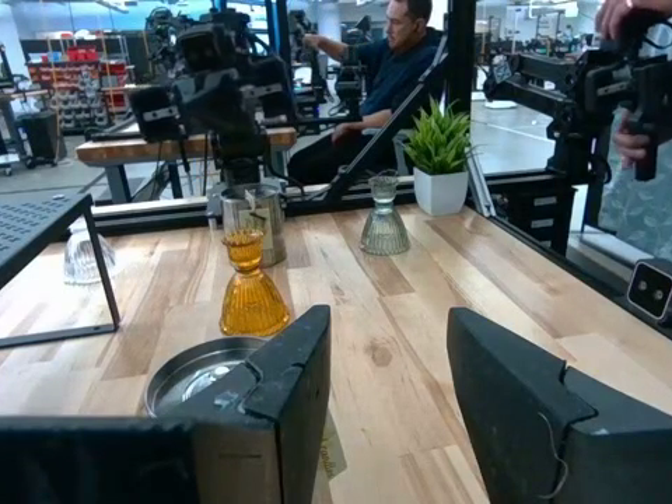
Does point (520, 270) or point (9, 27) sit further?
point (9, 27)

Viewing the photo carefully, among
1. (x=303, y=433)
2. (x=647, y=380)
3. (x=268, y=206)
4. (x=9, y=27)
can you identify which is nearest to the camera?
(x=303, y=433)

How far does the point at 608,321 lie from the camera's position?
42.0 cm

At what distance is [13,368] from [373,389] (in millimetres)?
333

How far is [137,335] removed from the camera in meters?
0.466

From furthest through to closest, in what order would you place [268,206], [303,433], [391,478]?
[268,206]
[391,478]
[303,433]

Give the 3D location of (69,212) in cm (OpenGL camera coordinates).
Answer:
(-22.3, 3.3, -38.8)

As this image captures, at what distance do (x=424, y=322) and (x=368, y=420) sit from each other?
14.4 centimetres

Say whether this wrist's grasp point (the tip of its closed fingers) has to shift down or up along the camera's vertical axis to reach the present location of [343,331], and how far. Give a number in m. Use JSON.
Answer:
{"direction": "down", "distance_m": 0.057}

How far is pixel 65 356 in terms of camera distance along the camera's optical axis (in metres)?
0.440

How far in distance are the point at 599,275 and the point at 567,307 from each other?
10.0 cm

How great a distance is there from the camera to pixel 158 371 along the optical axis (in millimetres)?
255

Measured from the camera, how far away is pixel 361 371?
384 mm

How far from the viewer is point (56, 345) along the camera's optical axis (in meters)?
0.459

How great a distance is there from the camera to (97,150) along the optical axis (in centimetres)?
171.4

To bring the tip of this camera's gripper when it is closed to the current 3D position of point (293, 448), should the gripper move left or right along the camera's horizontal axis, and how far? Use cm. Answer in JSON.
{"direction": "left", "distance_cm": 2.1}

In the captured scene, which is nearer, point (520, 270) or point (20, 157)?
point (520, 270)

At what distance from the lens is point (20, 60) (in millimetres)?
3548

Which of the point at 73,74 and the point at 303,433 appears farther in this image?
the point at 73,74

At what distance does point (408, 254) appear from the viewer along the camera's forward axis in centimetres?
60.4

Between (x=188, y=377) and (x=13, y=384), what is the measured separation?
24.8 cm

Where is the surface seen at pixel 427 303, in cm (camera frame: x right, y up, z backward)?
(9.8, -5.5, -48.2)

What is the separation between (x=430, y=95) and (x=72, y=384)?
622 mm

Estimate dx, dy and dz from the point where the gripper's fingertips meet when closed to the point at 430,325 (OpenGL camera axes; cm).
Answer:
(7.8, -5.1, -33.2)

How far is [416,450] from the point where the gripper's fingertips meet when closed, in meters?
0.226

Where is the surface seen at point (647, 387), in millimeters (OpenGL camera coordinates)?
(239, -104, -333)

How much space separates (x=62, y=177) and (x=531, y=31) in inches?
145.32
